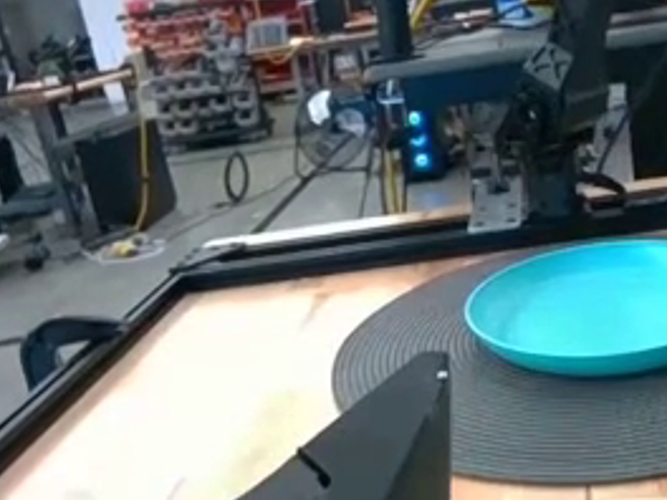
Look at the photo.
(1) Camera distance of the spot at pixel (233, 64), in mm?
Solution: 4470 millimetres.
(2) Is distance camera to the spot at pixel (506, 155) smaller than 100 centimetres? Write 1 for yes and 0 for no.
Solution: 1
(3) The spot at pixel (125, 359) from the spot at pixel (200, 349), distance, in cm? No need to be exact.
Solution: 6 centimetres.
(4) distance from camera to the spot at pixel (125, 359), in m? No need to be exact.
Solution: 0.64 metres.
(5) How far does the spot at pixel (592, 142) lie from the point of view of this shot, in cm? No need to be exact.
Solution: 71 centimetres.
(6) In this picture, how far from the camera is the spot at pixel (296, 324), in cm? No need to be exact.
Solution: 63 centimetres.
